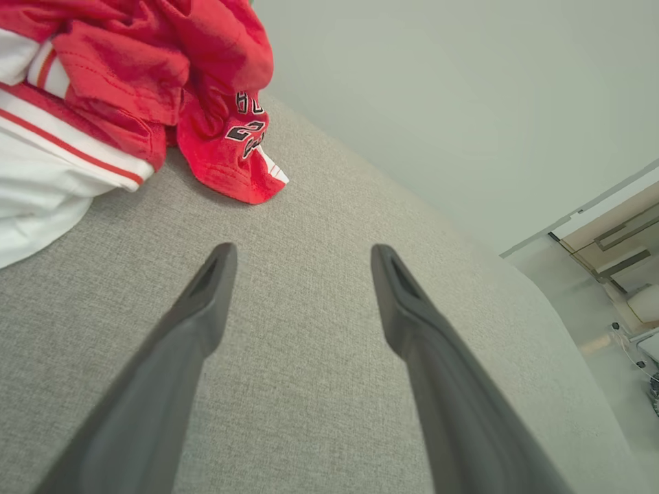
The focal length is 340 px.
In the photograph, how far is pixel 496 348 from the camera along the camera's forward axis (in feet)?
1.334

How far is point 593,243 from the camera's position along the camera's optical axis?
355.4 centimetres

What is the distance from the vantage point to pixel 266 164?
257 millimetres

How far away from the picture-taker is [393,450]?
0.221m

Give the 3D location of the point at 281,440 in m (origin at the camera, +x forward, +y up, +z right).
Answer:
(0.177, -0.102, -0.025)

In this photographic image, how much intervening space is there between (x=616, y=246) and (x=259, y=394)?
4.440 metres

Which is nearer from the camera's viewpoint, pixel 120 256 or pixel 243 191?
pixel 120 256

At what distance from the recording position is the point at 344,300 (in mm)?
251

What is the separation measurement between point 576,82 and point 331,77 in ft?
1.587

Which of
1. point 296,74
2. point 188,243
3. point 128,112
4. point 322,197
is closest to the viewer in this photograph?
point 128,112

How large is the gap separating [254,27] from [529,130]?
730 millimetres

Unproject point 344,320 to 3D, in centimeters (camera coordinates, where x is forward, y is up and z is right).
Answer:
(24.2, -5.2, 1.1)

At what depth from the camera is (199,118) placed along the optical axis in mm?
219

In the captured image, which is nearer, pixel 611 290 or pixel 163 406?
pixel 163 406

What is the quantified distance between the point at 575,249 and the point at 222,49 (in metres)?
4.284

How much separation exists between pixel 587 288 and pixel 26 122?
4.061 m

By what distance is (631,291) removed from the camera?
392.4 cm

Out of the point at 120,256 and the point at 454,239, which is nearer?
the point at 120,256

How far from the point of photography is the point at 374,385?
9.16 inches

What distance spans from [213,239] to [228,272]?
0.117 metres

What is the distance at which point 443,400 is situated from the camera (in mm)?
70

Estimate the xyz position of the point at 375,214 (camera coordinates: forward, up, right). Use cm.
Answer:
(36.0, 3.4, 4.8)

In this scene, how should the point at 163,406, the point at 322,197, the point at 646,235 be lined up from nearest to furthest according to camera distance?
the point at 163,406 → the point at 322,197 → the point at 646,235
